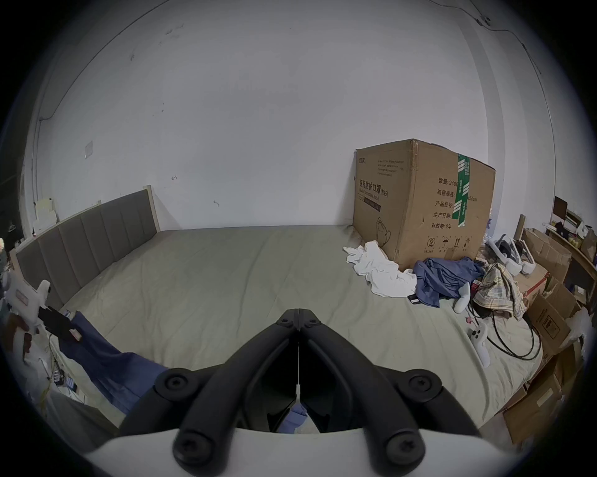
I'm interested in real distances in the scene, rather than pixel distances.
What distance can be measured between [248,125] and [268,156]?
0.797ft

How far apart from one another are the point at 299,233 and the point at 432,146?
780mm

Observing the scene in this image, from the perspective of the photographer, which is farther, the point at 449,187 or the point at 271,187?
the point at 271,187

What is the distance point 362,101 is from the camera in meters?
0.851

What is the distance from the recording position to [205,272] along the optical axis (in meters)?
0.639

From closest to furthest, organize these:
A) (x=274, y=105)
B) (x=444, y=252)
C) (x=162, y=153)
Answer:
(x=444, y=252) → (x=274, y=105) → (x=162, y=153)

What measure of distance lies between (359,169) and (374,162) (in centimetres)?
24.1

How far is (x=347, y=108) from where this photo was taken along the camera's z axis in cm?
88.0

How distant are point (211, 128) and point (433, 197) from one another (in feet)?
4.115

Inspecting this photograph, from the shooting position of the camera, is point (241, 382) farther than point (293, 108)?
No

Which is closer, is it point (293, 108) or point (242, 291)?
point (242, 291)

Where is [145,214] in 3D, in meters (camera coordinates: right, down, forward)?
(-1.147, -0.184, 0.999)

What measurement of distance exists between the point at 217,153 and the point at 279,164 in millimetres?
423

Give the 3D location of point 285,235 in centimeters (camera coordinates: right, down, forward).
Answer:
(-7.2, -2.1, 98.8)

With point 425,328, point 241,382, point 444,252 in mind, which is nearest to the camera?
point 241,382

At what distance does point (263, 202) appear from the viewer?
1124 mm

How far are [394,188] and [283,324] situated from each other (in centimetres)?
66.4

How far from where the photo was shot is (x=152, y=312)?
0.408 meters

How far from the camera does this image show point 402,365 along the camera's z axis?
0.283 meters

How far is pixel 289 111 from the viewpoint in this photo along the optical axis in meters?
0.892

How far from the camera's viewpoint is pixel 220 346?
13.75 inches

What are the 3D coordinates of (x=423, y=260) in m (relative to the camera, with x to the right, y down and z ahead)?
(0.492, 0.082, 0.580)

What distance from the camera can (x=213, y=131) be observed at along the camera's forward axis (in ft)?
3.032
